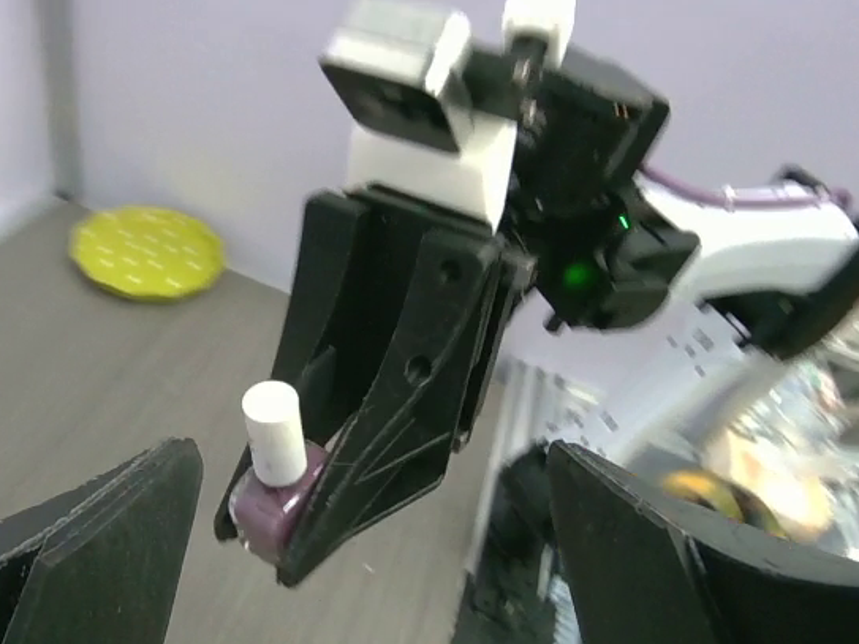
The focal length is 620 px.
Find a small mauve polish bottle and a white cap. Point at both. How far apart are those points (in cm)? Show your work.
Small mauve polish bottle: at (269, 494), depth: about 19.4 cm
White cap: at (269, 404), depth: about 17.1 cm
Difference in the image plane: about 2.9 cm
Depth difference = 19.4 - 17.1 = 2.3 cm
Total distance = sqrt(difference in the image plane^2 + depth difference^2) = sqrt(2.9^2 + 2.3^2) = 3.7 cm
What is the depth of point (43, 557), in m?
0.080
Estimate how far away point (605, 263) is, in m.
0.298
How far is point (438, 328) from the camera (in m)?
0.197
